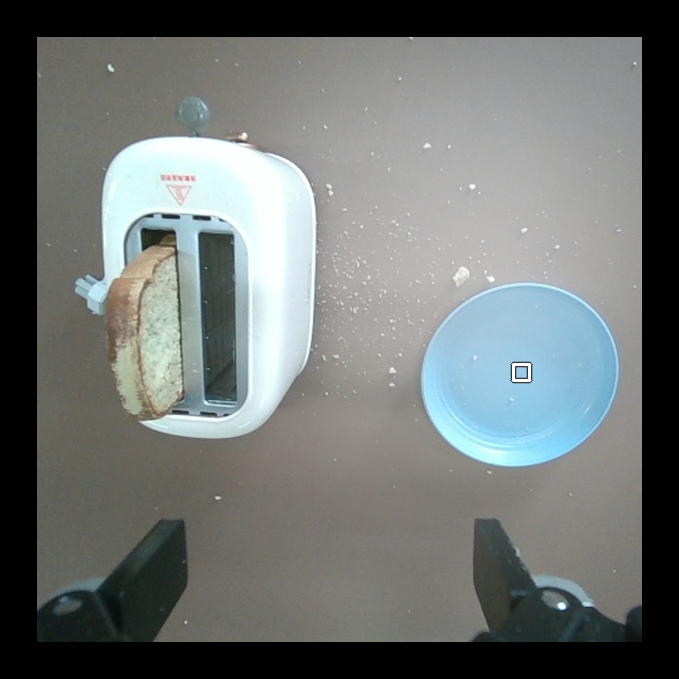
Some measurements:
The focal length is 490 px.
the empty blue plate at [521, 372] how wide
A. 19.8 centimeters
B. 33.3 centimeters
A.
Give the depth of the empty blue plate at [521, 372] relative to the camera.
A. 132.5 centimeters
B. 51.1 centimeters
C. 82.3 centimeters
B.
